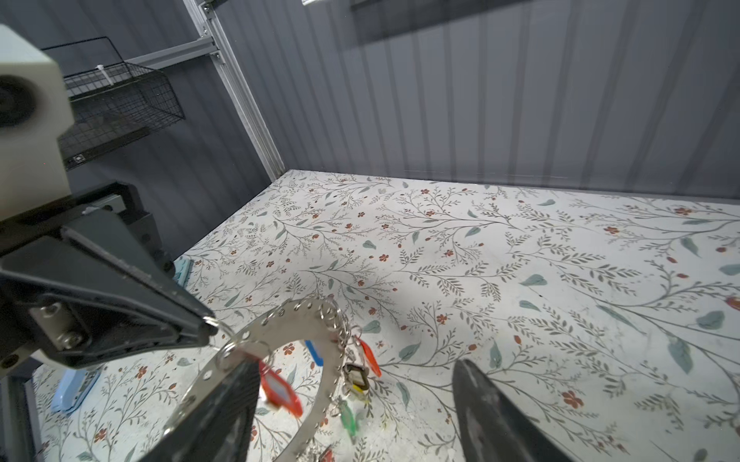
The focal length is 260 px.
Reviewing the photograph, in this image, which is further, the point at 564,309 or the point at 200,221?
the point at 200,221

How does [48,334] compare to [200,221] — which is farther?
[200,221]

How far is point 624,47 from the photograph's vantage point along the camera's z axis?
0.341 metres

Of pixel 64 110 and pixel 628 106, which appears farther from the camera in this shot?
pixel 628 106

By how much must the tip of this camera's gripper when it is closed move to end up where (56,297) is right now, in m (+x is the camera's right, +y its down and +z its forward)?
(-0.125, -0.022, 0.014)

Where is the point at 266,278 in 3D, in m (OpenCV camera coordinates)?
(-0.172, 0.097, 0.497)

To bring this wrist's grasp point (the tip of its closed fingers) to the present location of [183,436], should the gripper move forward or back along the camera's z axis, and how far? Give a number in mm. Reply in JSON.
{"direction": "back", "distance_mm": 35}

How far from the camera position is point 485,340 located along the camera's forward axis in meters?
0.307

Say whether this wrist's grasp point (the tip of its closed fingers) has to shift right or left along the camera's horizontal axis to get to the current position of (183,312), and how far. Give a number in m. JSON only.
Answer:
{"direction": "left", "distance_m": 0.078}

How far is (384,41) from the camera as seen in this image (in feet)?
1.630

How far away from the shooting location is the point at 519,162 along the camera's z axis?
49.6cm

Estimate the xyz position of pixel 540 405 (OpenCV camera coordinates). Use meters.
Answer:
(0.177, 0.163, 0.249)

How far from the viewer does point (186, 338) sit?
4.87 inches

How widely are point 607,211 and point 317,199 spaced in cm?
55.8

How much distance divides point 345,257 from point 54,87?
0.408 metres

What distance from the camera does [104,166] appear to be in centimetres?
56.8

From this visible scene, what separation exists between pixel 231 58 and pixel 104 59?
0.282m

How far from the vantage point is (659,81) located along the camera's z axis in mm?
342

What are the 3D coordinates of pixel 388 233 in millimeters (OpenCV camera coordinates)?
(60, 16, 496)

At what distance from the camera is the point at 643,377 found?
0.799ft

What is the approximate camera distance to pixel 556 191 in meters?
0.454

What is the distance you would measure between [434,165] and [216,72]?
0.653 meters

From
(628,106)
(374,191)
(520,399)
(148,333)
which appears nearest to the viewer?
(148,333)

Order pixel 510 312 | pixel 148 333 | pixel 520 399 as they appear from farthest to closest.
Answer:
pixel 510 312 → pixel 520 399 → pixel 148 333

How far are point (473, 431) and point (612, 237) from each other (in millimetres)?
421

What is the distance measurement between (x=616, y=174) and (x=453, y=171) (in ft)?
0.870

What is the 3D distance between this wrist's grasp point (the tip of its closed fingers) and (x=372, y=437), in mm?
232
